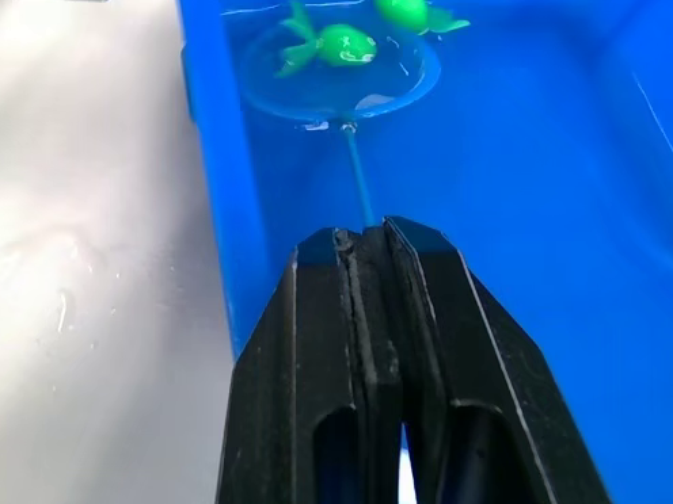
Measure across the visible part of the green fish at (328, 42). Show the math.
Actual size ≈ 3.0 cm
Endpoints: (301, 40), (377, 48)
Size in pixels = √((377 − 301)² + (48 − 40)²) = 76 px
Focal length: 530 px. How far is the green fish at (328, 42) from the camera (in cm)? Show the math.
Distance = focal length × actual size ÷ size in pixels = 530 × 3.0 ÷ 76 = 20.9 cm
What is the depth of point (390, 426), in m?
0.061
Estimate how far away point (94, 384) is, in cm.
17.8
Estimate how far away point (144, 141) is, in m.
0.226
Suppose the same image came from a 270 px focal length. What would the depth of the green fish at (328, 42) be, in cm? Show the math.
Distance = focal length × actual size ÷ size in pixels = 270 × 3.0 ÷ 76 = 10.7 cm
